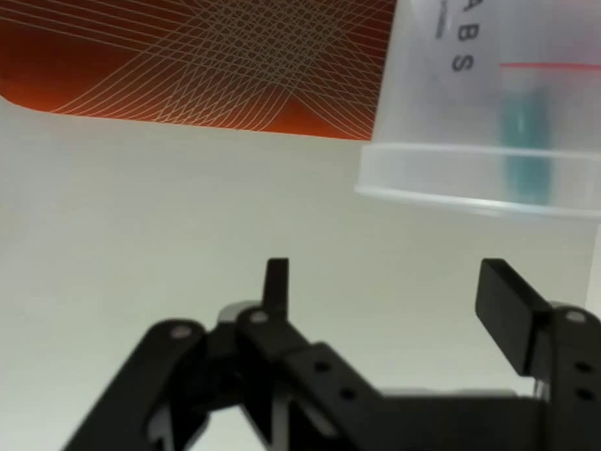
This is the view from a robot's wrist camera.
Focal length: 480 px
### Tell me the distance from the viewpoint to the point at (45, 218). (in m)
Roughly 0.863 m from the viewpoint.

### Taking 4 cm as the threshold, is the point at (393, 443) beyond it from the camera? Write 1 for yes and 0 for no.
1

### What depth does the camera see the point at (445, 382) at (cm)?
Depth: 120.3 cm.

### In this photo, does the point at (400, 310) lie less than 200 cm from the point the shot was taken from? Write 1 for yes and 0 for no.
1

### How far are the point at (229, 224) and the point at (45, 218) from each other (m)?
The distance is about 0.333 m.

